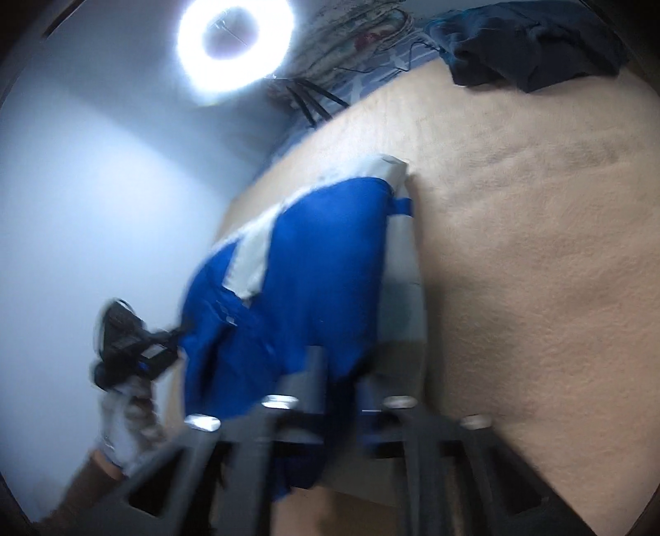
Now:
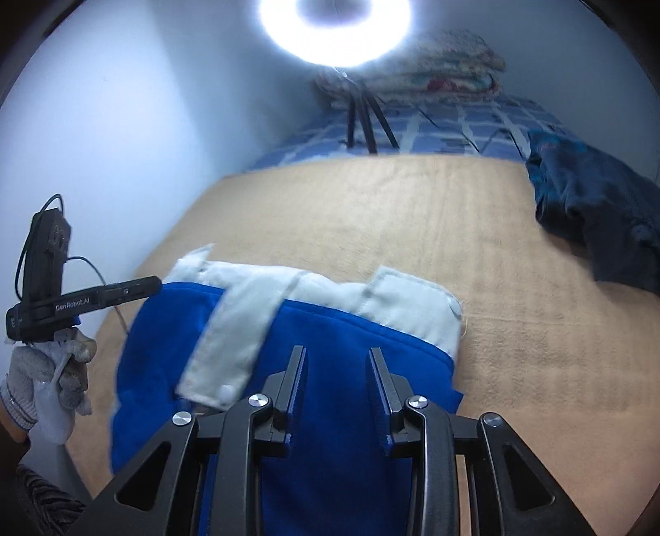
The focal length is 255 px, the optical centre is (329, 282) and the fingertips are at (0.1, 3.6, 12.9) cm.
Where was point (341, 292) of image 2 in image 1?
[307, 189]
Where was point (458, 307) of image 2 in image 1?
[390, 158]
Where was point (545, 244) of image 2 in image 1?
[470, 94]
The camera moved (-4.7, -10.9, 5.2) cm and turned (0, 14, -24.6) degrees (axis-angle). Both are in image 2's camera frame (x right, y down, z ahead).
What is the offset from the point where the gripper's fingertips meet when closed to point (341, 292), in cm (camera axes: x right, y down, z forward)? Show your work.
Match in image 1: (307, 189)
Lens distortion: small
With the camera's turn undone = (307, 189) rotated by (0, -14, 24.6) degrees = (287, 172)
Parallax in y = 172 − 292 = -120 px
Pixels from centre = 172 − 282 = -110 px
Depth = (focal length × move down − pixels from centre × move ahead) / parallax = (255 × (-10.9) − (-110) × 5.2) / (-120) = (-2779.5 − (-572)) / (-120) = -2207.5 / (-120) = 18.4 cm
Right of the camera = (x − centre x) × depth / focal length = (341 − 329) × 18.4 / 255 = 0.9 cm
Down from the camera = (y − centre y) × depth / focal length = (292 − 282) × 18.4 / 255 = 0.7 cm
From the fingertips = (right, down, depth) − fingertips = (0.9, 0.7, 18.4) − (0.1, 3.6, 12.9) = (0.8, -2.9, 5.5) cm
Between the fingers? no
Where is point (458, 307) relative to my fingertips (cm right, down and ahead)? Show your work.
Match in image 1: (390, 158)
Lens distortion: too large to triangulate
Depth ≈ 17.1 cm
Right of the camera ≈ 9.5 cm
Down from the camera ≈ 1.8 cm
From the fingertips = (right, down, depth) − fingertips = (9.5, 1.8, 17.1) − (0.1, 3.6, 12.9) = (9.4, -1.8, 4.2) cm
Between the fingers? no
